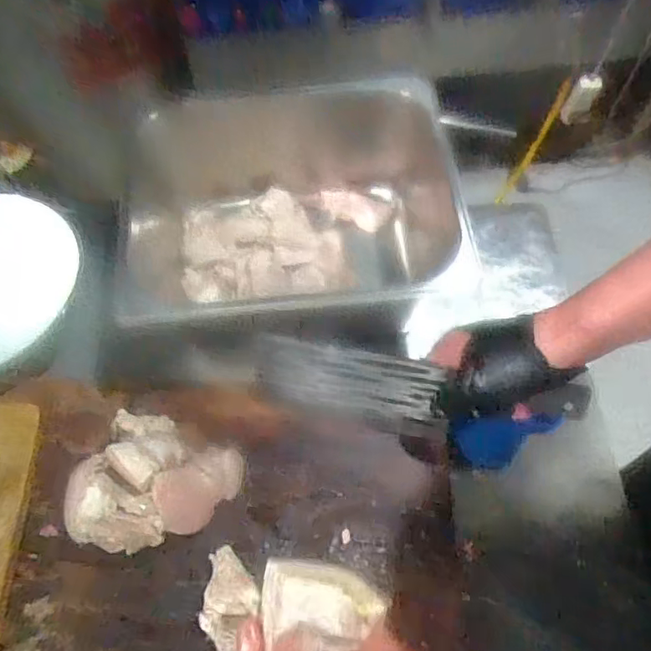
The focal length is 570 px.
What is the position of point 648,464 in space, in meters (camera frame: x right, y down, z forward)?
(0.316, 0.136, 0.557)

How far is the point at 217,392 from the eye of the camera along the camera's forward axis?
58.4 centimetres

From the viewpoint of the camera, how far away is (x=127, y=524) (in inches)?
17.65

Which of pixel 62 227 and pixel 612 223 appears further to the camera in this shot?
pixel 612 223

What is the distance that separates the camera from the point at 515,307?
666 millimetres

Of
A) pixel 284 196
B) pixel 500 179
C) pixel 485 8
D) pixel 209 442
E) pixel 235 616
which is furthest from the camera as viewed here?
pixel 500 179

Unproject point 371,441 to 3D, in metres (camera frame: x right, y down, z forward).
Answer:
(0.045, 0.112, 0.549)

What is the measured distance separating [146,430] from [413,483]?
0.815 ft

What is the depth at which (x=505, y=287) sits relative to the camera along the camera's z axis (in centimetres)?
67.4

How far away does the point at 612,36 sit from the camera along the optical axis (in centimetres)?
147.0

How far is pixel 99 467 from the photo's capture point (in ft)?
1.482

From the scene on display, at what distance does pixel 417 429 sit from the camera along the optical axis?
54.3cm

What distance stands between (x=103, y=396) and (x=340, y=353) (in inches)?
9.93

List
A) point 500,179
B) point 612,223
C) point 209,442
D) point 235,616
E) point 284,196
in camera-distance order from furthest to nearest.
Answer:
point 612,223
point 500,179
point 284,196
point 209,442
point 235,616

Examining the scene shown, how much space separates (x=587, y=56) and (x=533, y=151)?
354 millimetres

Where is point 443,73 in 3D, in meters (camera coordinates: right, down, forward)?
(0.314, -0.669, 1.509)

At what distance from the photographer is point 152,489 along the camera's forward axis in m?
0.460

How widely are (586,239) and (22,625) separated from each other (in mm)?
2152

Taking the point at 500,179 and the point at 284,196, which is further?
the point at 500,179

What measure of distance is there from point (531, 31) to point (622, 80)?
40.6 cm

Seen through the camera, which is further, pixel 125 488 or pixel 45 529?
pixel 45 529

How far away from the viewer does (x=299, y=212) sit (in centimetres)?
69.5
